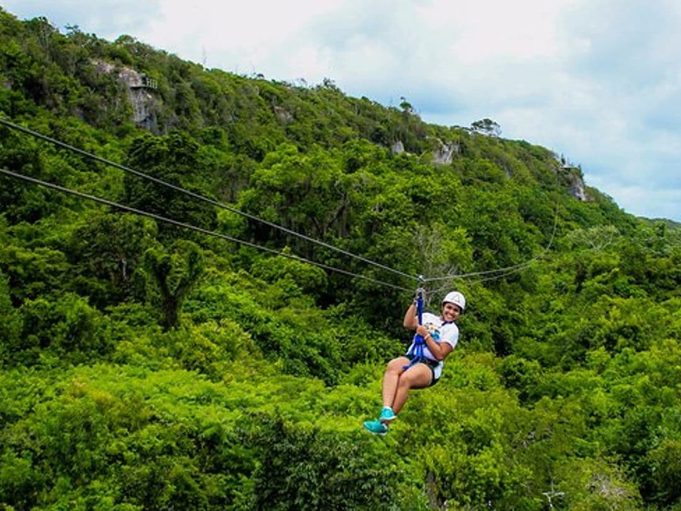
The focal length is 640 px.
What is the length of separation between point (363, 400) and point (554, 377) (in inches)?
399

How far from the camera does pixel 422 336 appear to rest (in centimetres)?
556

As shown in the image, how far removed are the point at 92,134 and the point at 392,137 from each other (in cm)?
4070

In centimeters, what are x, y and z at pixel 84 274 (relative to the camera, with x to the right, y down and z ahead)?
(-741, 54, 1822)

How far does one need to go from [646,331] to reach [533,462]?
11777mm

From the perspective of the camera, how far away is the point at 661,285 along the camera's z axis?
94.9 feet

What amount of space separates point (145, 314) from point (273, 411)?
21.5 feet

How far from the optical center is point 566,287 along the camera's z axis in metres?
34.9

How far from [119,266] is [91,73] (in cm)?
2911

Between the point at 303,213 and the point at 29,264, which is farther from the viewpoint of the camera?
the point at 303,213

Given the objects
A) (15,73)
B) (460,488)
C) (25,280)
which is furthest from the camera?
(15,73)

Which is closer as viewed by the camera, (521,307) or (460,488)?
(460,488)

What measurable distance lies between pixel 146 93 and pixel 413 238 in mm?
29053

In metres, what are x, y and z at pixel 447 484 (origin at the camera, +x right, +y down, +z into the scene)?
(2.12, 4.54, 12.65)

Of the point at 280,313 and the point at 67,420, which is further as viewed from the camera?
the point at 280,313

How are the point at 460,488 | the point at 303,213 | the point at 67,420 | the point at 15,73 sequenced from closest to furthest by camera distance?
the point at 67,420 → the point at 460,488 → the point at 303,213 → the point at 15,73

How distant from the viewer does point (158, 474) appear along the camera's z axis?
1029 cm

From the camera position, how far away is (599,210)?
77.6 metres

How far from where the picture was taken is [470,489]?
498 inches

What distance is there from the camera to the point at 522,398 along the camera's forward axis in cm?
2142

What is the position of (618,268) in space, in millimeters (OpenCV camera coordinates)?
(13253, 628, 30530)

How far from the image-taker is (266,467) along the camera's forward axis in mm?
10104

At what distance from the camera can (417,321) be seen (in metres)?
5.69
